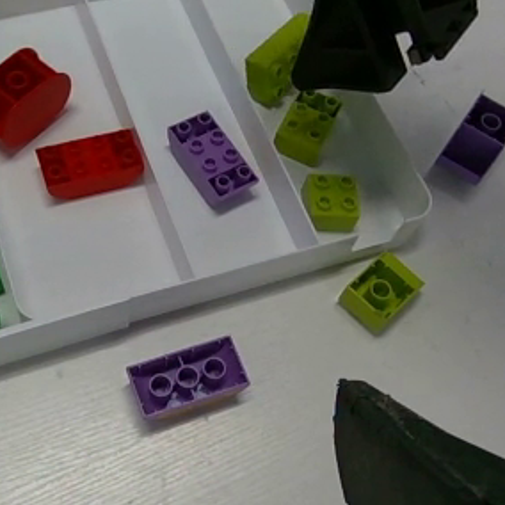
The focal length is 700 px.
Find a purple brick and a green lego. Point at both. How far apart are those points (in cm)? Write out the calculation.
Purple brick: pixel (189, 379), depth ≈ 40.3 cm
Green lego: pixel (386, 283), depth ≈ 42.6 cm
Gap in the image plane ≈ 13.4 cm
Depth gap = 42.6 - 40.3 = 2.3 cm
Straight-line distance = √(gap in the image plane² + depth gap²) = √(13.4² + 2.3²) = 13.6 cm
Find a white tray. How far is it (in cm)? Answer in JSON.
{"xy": [150, 32], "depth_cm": 51.8}
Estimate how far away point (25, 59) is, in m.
0.443
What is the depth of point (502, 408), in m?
0.420
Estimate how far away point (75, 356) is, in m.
0.416
